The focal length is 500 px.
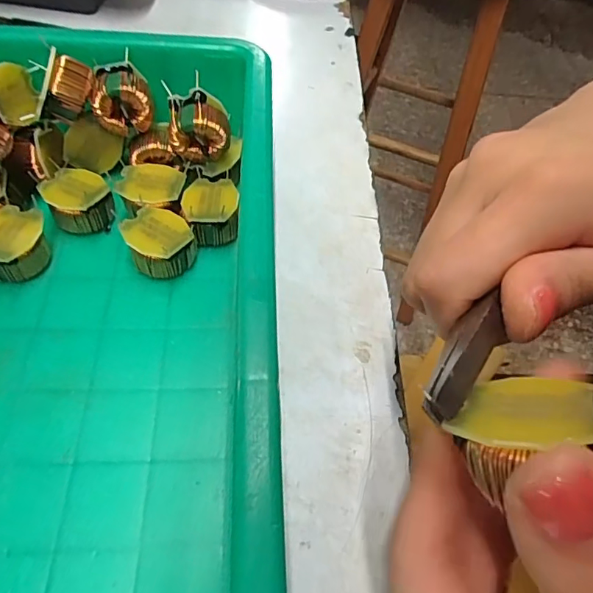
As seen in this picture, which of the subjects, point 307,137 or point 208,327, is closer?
point 208,327

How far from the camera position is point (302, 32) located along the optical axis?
38.3 cm

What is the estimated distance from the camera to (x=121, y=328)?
20.9 centimetres

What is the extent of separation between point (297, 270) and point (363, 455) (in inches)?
3.59

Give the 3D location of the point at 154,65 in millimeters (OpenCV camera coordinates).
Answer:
(-68, -111, 238)

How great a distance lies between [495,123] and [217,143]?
1.750 meters

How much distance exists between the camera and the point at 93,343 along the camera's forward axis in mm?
203

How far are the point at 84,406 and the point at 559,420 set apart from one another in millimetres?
161

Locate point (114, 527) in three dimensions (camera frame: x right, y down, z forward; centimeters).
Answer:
(-6.0, 7.6, 16.3)

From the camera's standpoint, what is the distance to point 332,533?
168 mm

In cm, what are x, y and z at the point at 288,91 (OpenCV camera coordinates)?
(-0.6, -13.6, 33.0)

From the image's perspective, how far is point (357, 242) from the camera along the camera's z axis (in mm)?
251

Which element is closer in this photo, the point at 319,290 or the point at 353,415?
the point at 353,415

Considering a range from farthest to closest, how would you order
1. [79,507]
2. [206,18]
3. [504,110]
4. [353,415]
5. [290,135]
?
[504,110], [206,18], [290,135], [353,415], [79,507]

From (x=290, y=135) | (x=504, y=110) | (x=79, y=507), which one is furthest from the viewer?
(x=504, y=110)

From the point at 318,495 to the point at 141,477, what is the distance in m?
0.062

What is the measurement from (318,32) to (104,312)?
0.947 ft

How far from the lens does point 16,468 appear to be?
17.1cm

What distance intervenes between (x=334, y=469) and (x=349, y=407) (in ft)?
0.082

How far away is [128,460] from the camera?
0.176m

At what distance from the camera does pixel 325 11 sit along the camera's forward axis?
0.403m

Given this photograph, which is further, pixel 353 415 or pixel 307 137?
pixel 307 137

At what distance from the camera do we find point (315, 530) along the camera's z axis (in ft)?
0.552
